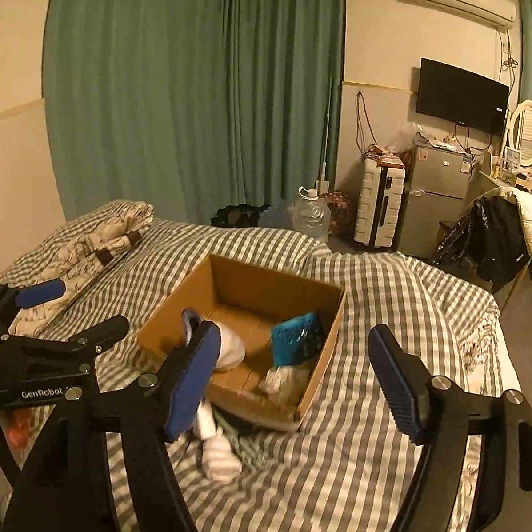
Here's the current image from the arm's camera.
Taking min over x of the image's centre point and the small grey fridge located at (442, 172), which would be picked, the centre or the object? The centre
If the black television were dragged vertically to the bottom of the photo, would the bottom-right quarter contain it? Yes
